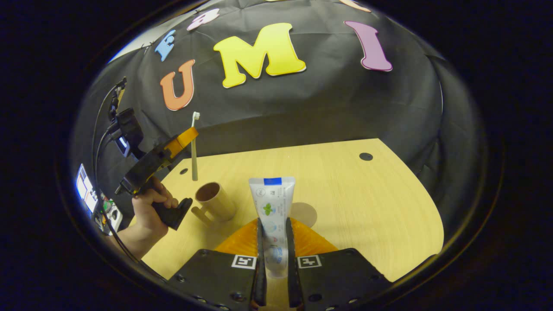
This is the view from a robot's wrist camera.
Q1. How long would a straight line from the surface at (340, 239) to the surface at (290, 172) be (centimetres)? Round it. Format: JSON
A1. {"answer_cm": 28}

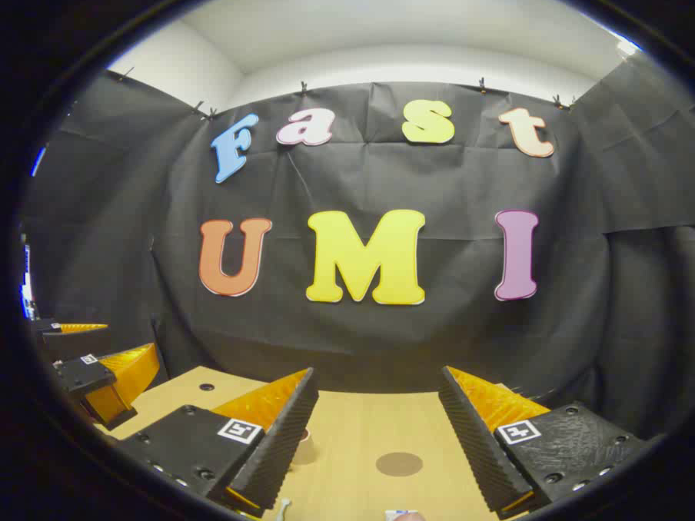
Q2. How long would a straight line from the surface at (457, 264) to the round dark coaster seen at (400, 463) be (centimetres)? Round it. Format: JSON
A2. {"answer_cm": 62}

